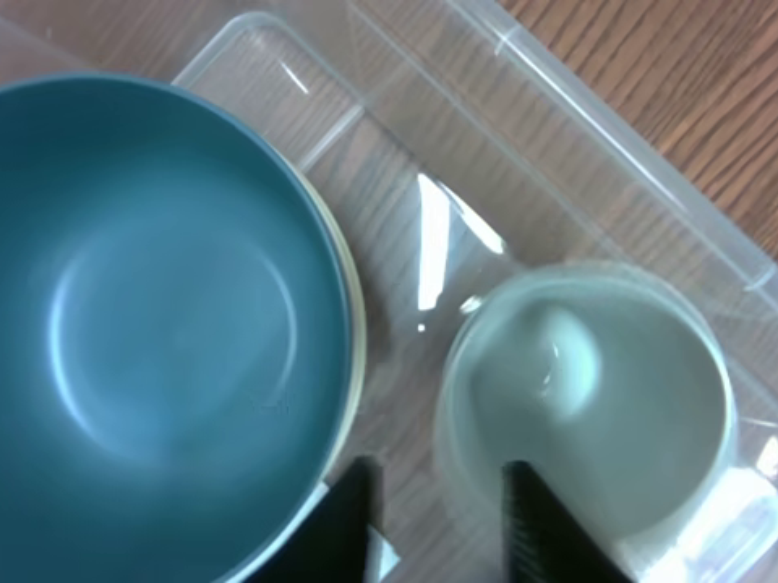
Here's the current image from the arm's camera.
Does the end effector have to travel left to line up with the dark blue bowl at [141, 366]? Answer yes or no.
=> yes
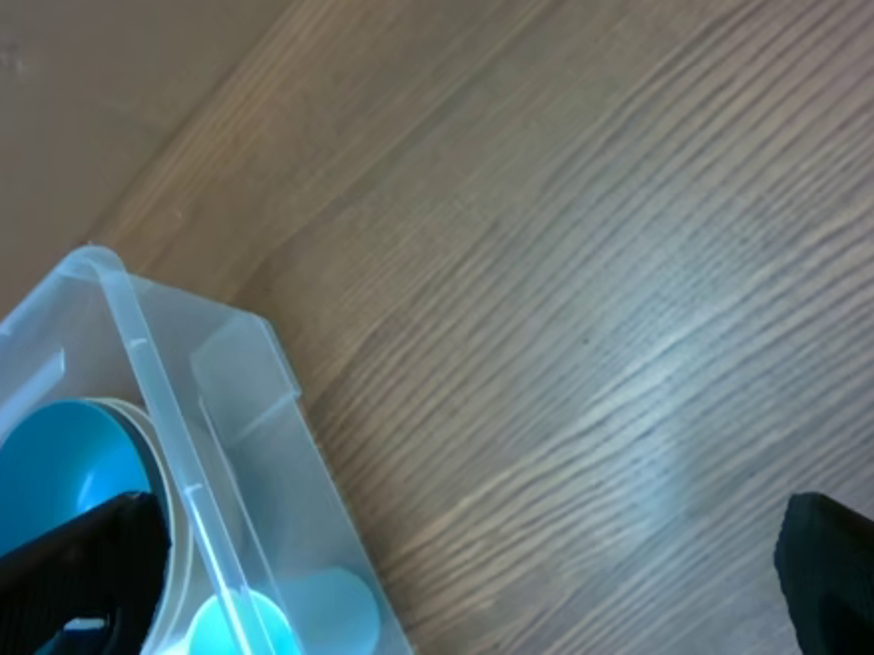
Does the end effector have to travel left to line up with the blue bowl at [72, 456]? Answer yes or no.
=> yes
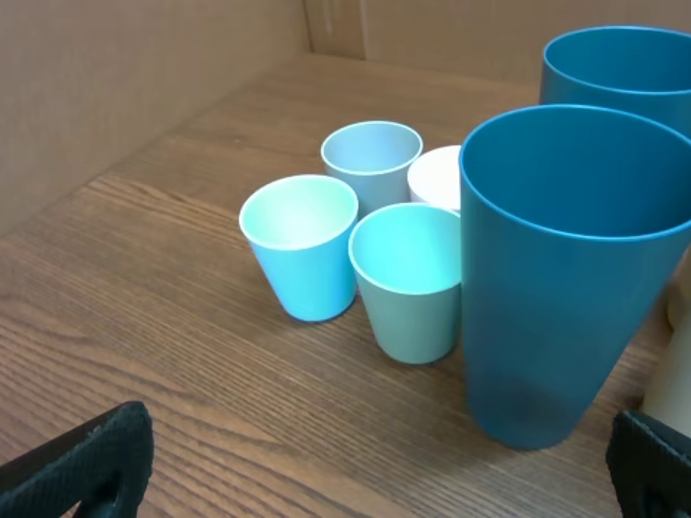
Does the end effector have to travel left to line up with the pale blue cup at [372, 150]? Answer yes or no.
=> yes
